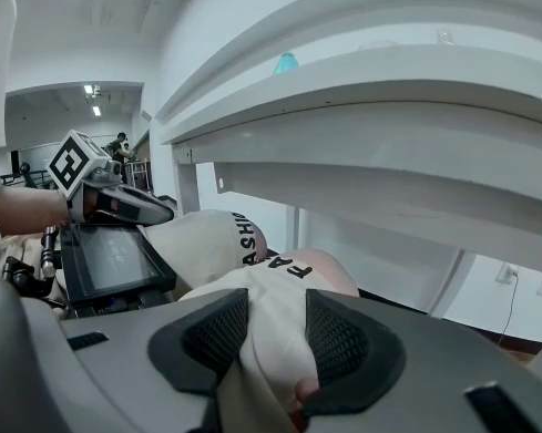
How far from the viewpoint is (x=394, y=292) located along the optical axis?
2.069ft

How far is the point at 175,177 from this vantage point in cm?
38.5

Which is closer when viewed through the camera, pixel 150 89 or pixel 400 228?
pixel 400 228

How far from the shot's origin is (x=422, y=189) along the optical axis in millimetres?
109

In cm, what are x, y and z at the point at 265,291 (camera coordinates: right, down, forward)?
(-0.4, 5.3, 11.4)

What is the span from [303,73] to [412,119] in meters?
0.072

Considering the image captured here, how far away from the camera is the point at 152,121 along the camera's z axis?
2381 mm

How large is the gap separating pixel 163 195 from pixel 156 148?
86.8 cm

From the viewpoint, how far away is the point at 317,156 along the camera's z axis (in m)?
0.126

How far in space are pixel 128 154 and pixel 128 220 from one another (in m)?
5.478

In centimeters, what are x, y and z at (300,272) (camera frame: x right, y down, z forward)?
(2.3, 4.5, 12.9)

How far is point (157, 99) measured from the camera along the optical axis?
6.833 feet

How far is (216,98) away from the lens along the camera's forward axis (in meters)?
1.228

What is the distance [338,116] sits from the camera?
0.334 feet

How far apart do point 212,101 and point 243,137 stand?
1542 mm

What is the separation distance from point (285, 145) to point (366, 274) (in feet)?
2.623

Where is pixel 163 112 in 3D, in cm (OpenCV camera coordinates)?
(-172.9, -163.3, 214.0)

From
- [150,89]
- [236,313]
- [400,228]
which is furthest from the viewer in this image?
[150,89]

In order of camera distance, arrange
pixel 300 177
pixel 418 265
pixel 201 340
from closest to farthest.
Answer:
pixel 201 340, pixel 300 177, pixel 418 265

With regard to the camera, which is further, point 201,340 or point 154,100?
point 154,100

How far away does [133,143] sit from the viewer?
12.647 feet

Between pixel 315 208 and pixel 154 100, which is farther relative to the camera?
pixel 154 100

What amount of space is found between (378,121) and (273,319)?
0.477 feet
